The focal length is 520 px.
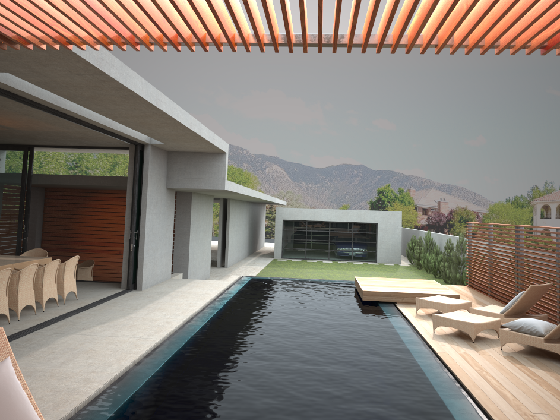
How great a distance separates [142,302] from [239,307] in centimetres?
191

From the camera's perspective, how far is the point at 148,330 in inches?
317

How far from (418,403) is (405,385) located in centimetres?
54

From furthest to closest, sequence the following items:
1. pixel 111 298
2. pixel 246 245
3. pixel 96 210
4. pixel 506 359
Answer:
pixel 246 245, pixel 96 210, pixel 111 298, pixel 506 359

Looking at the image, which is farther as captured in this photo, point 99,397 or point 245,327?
point 245,327

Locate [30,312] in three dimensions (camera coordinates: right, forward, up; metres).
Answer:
(-4.17, 8.94, -1.70)

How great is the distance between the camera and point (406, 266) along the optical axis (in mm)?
27040

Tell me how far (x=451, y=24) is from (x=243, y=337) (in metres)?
5.66

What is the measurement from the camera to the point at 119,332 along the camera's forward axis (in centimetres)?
787

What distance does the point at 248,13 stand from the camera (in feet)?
10.6

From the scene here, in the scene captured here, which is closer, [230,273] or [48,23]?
[48,23]

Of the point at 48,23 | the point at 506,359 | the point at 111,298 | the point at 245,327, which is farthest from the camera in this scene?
the point at 111,298

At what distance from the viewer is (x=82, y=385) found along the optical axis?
5.54 meters

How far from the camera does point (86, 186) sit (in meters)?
14.5

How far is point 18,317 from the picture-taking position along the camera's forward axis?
8.24m

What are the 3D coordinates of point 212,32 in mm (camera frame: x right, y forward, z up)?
(-481, 3664, 1265)

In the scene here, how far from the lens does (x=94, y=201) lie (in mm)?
16485

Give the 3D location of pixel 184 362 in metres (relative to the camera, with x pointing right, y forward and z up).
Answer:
(-1.16, 6.52, -1.83)

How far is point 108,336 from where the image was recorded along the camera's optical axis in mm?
7596

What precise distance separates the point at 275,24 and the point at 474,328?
6.05 meters

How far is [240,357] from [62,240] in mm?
13174

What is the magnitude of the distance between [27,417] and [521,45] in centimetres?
383
